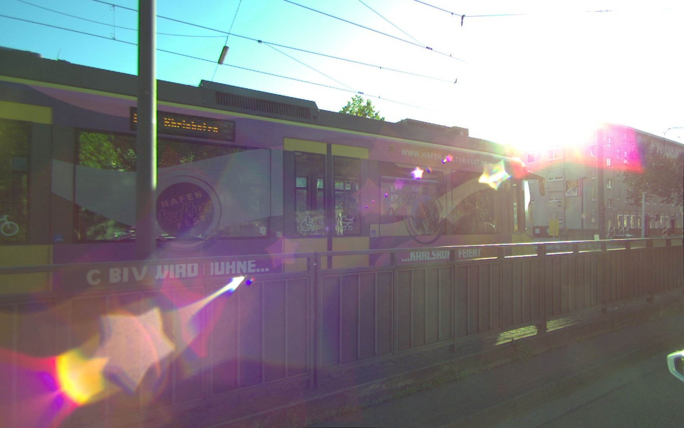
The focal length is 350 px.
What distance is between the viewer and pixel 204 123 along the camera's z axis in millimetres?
4669

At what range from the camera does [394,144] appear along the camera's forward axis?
6317 millimetres

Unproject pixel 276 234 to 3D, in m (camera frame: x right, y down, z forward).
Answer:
(-0.99, 0.25, 5.14)

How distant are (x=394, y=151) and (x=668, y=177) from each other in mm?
41165

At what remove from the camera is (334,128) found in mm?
5720

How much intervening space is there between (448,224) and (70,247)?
6372 mm

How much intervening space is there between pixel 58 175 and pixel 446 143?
6.42 meters

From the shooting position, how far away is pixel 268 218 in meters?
5.07

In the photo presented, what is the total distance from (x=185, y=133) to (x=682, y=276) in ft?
27.8

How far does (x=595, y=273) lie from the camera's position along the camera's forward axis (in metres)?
4.67

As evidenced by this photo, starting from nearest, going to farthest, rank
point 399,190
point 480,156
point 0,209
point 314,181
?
point 0,209 → point 314,181 → point 399,190 → point 480,156

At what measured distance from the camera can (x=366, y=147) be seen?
19.6 feet

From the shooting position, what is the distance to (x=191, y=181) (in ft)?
14.9

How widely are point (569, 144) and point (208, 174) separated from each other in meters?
52.1

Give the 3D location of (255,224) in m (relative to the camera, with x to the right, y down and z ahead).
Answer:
(-1.26, 0.11, 4.94)

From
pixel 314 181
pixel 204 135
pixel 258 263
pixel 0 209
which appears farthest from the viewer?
pixel 314 181

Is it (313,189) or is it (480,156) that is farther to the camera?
(480,156)

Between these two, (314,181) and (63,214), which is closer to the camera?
(63,214)

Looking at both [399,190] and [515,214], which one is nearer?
[399,190]

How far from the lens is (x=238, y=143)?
194 inches

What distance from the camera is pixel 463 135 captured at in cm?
762

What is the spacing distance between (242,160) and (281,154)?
1.92 ft

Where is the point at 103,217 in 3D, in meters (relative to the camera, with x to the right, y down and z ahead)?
(-2.80, 0.01, 4.07)
